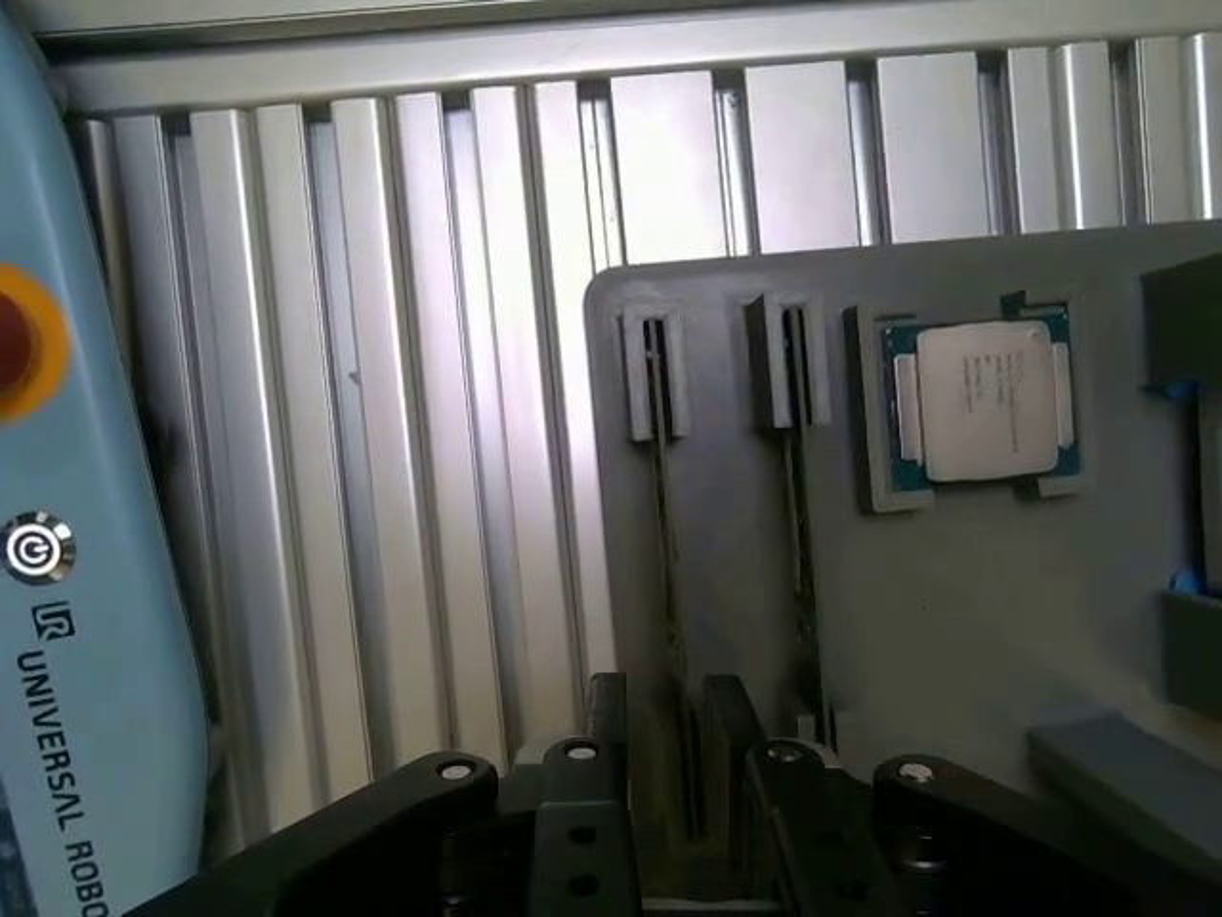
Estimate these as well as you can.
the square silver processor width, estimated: 0.049 m
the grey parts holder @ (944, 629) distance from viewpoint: 0.218 m
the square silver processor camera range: 0.203 m
